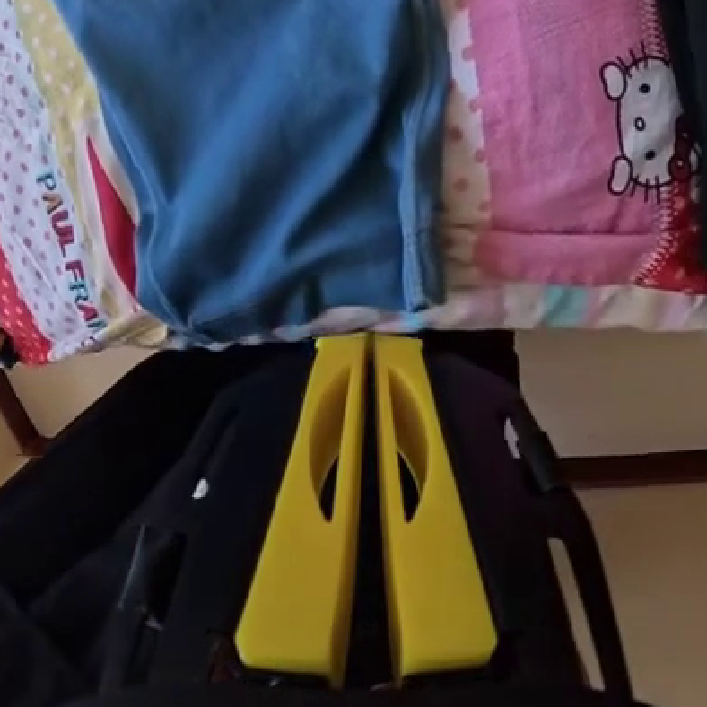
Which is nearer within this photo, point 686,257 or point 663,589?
point 686,257

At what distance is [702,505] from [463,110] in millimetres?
990

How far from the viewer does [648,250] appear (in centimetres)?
26.2

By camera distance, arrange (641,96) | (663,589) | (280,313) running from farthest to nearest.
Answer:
(663,589)
(280,313)
(641,96)

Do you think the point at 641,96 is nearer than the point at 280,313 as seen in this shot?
Yes

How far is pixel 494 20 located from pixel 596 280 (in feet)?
0.527

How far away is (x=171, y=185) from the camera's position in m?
0.312

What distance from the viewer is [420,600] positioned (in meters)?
0.065

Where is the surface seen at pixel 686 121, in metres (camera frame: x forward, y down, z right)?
(0.233, -0.133, 0.191)

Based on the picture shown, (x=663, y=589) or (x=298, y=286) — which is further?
(x=663, y=589)

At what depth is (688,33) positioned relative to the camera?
201 mm

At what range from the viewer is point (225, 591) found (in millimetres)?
65

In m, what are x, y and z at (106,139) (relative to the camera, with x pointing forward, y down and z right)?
(0.313, -0.151, -0.175)

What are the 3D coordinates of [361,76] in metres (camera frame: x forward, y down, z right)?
(0.253, -0.152, 0.004)

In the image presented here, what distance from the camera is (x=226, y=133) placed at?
0.287m

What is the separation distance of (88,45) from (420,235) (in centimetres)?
25.4

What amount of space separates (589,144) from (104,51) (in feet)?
1.004

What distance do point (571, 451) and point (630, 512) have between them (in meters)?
0.189

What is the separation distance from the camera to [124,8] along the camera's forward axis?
10.21 inches

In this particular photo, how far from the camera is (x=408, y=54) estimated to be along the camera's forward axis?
0.247 metres

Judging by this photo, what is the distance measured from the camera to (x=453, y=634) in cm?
6.1

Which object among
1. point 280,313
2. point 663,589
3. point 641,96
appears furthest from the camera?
point 663,589

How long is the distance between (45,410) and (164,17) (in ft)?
5.355
